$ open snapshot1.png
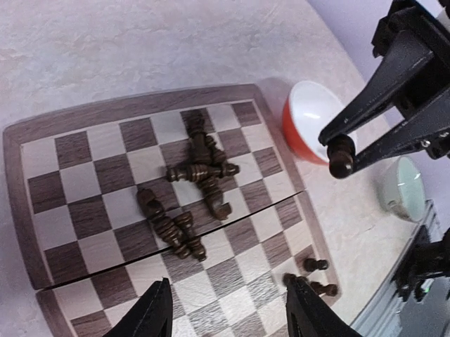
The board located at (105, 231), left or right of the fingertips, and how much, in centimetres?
Estimate: 9.6 centimeters left.
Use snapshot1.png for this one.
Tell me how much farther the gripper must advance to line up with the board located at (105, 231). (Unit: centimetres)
Roughly 7.5 centimeters ahead of the tips.
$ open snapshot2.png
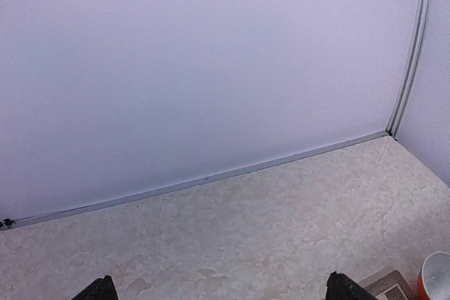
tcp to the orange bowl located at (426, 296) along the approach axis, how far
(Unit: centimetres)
Approx. 9.2 centimeters.
